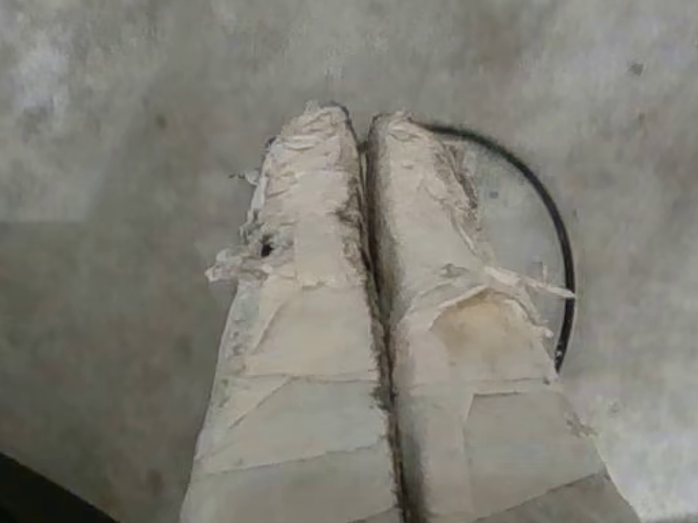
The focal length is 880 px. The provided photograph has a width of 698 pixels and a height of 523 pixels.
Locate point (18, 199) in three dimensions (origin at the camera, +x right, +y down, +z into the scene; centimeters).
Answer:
(-21.3, -4.0, 54.6)

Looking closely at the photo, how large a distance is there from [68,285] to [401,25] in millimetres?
268

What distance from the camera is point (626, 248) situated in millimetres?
560

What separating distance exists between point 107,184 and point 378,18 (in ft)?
0.656

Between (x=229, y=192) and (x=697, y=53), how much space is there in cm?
30.0

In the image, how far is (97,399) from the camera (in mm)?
568

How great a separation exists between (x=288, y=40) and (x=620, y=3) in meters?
0.205

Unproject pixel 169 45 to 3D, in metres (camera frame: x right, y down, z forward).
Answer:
(-0.113, -0.136, 0.535)

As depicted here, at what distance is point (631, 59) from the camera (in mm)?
543

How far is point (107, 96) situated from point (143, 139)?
36 mm

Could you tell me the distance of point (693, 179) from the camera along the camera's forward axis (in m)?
0.554

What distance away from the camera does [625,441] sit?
1.899ft

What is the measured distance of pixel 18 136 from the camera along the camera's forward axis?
21.28 inches

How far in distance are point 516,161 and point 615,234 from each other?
0.254 ft

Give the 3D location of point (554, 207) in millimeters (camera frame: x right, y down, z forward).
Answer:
(125, -34, 553)

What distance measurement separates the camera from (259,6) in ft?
1.747

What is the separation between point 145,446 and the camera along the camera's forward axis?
0.574 m

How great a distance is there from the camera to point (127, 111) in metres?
0.540
